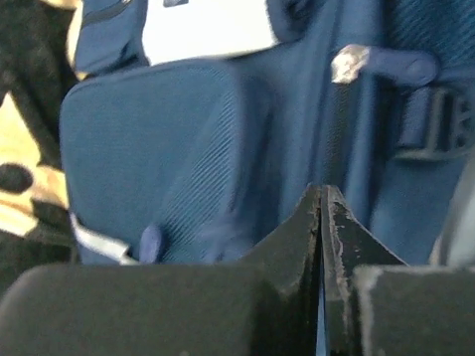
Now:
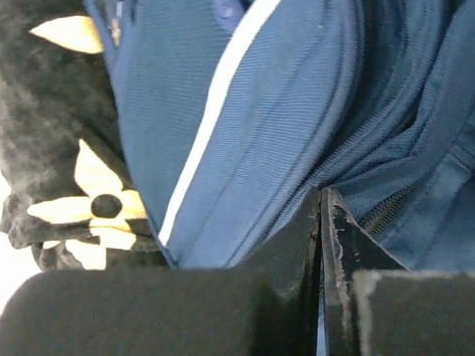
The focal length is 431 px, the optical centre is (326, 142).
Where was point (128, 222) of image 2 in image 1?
[34, 203]
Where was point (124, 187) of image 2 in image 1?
[42, 161]
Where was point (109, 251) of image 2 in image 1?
out of view
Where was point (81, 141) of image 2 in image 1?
[7, 96]
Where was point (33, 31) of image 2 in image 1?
out of view
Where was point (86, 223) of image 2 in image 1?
out of view
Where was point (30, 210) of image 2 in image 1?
out of view
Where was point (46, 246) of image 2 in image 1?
out of view
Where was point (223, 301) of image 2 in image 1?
on the gripper
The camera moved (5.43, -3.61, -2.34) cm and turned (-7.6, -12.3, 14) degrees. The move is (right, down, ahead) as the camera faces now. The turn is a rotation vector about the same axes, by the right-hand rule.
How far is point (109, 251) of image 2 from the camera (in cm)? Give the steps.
Match in image 1: out of view, so can't triangulate
Estimated depth ≈ 49.6 cm
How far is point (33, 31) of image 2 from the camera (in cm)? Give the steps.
Match in image 1: out of view, so can't triangulate
Estimated depth ≈ 45.6 cm
